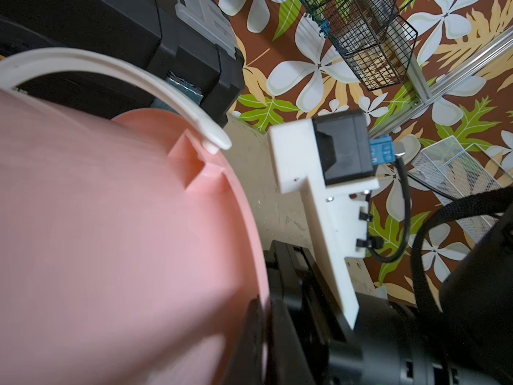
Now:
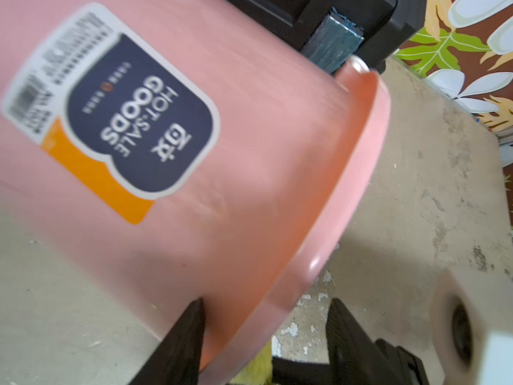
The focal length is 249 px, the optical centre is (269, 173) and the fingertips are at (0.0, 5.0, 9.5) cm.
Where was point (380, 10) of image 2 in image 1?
[210, 75]
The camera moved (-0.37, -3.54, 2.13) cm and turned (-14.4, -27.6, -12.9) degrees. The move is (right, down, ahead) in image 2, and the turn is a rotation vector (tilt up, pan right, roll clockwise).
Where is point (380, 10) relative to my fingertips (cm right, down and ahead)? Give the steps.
Match in image 1: (210, 75)
Lens distortion: small, but non-square pixels can throw off triangulation
Depth by eye ≈ 22.3 cm
Right of the camera ≈ 10.0 cm
Down from the camera ≈ -13.6 cm
From the fingertips = (right, down, depth) − fingertips = (10.0, -13.6, 22.3) − (0.0, 5.0, 9.5) = (10.0, -18.6, 12.8) cm
Would the fingertips close on that exact spot? no
